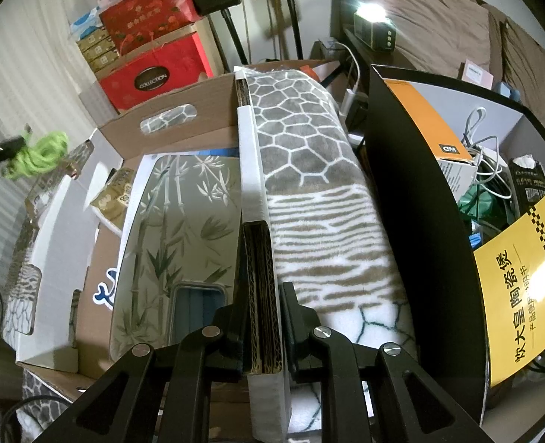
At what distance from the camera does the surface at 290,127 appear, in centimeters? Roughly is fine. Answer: That's 21 cm.
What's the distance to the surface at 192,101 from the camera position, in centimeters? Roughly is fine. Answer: I'd say 20 cm.
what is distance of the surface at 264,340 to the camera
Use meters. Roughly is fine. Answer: About 0.07 m from the camera.
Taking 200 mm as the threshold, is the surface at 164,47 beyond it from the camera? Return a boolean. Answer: true
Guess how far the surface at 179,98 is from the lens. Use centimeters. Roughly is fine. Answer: 19 cm.
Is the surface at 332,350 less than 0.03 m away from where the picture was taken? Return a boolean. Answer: false
